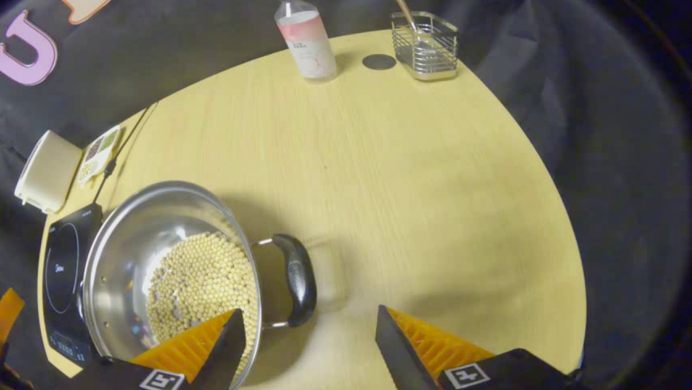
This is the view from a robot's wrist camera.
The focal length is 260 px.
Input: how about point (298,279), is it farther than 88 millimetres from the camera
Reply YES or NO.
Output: YES.
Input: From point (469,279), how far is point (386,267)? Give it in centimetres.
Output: 8.5 centimetres.
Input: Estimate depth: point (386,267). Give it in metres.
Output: 0.239 metres.
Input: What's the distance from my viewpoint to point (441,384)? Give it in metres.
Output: 0.063 metres.
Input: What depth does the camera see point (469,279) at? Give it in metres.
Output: 0.219 metres.
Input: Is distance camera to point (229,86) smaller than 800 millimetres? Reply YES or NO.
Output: YES.
